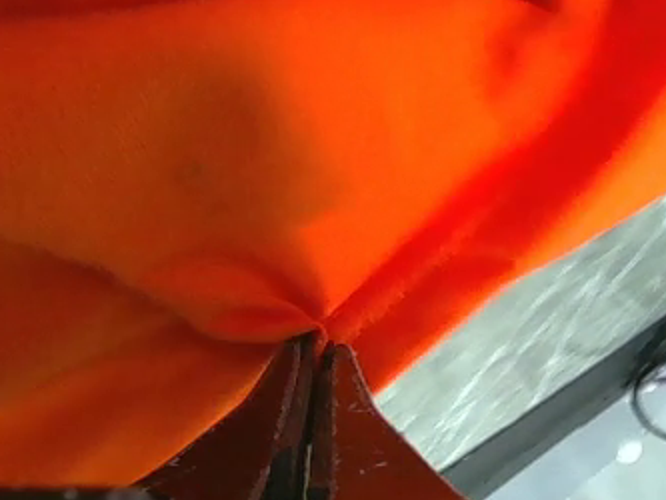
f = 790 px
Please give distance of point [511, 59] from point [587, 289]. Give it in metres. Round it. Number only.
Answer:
0.21
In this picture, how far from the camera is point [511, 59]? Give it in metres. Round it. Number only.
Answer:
0.16
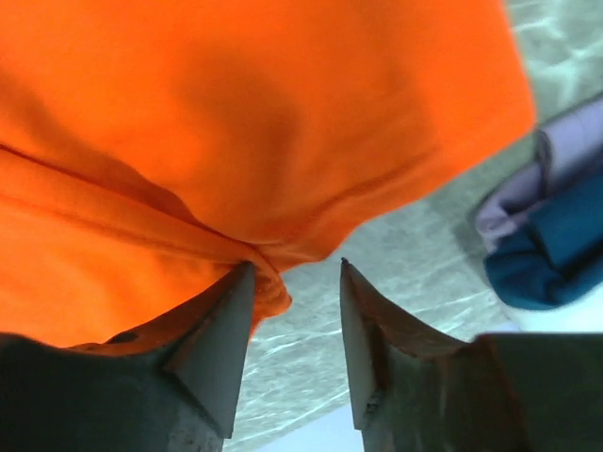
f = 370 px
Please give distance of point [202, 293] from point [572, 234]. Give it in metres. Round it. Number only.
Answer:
0.13
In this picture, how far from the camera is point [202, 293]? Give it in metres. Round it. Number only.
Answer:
0.11
